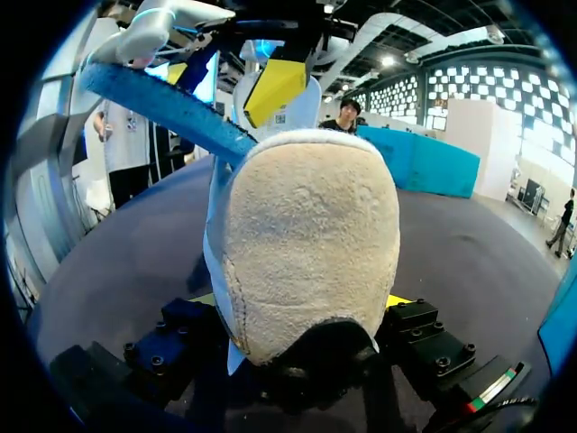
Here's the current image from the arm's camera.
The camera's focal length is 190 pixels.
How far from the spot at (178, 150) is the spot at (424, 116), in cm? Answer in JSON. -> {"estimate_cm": 661.7}
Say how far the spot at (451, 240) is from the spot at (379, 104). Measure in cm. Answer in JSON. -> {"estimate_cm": 734.7}
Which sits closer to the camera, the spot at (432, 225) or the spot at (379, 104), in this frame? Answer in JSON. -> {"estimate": "spot at (432, 225)"}
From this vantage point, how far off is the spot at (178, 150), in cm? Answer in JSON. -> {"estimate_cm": 234.1}
